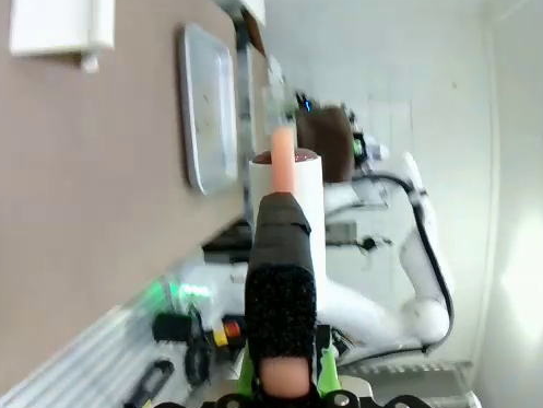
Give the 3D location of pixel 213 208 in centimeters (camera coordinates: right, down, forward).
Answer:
(-13.6, 1.0, 92.9)

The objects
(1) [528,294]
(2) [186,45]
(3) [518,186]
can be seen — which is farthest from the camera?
(3) [518,186]

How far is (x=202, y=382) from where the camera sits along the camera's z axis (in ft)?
3.644

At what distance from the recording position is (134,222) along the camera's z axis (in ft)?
1.894

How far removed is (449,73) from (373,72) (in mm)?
786

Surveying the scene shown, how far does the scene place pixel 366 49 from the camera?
3746 mm

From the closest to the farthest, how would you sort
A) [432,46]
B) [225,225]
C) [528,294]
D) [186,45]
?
[186,45]
[225,225]
[528,294]
[432,46]

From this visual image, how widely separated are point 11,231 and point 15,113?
12.0cm

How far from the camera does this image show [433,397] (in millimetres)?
3385

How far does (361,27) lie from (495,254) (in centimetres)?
263.0

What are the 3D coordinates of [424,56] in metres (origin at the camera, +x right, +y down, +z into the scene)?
(1.536, -1.491, 3.612)

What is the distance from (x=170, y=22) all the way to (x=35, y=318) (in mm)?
592

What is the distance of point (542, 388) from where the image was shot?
2.134 meters

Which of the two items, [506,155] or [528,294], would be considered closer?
[528,294]

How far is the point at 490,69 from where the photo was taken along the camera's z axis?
346.0 centimetres

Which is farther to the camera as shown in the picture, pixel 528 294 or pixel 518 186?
pixel 518 186

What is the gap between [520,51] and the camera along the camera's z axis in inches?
106.93

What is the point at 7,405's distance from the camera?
0.421m

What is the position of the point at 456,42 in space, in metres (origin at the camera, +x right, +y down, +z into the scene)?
(1.868, -1.651, 3.503)

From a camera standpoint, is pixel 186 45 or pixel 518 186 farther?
pixel 518 186

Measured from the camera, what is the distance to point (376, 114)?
3.822m

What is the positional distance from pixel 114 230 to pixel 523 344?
10.656ft

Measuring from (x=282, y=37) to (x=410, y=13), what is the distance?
4.448 ft
